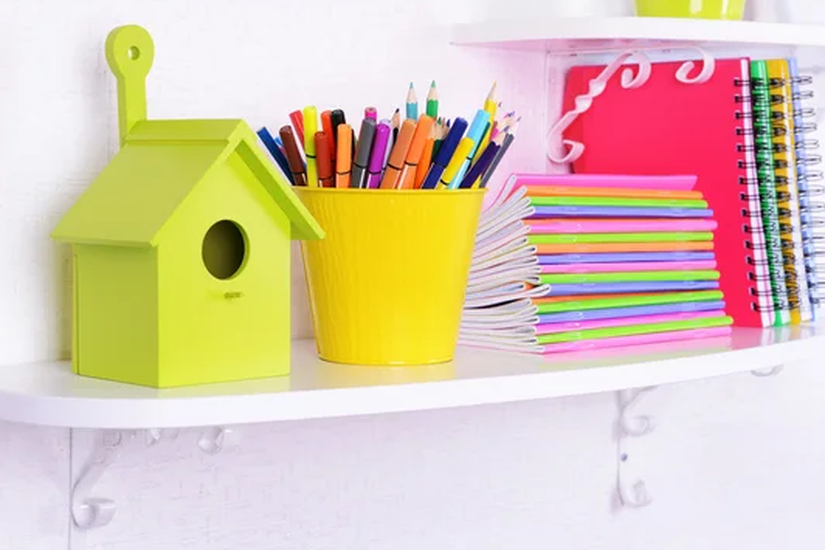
The longest visible dimension of the yellow notebook near (788, 189) is 0.21 m.
The physical width of the green birdhouse comes out to 0.16 m.
The actual length of the bundle of pencils is close to 0.17 m.
In real life, the green notebook near (769, 188) is about 0.21 m long.
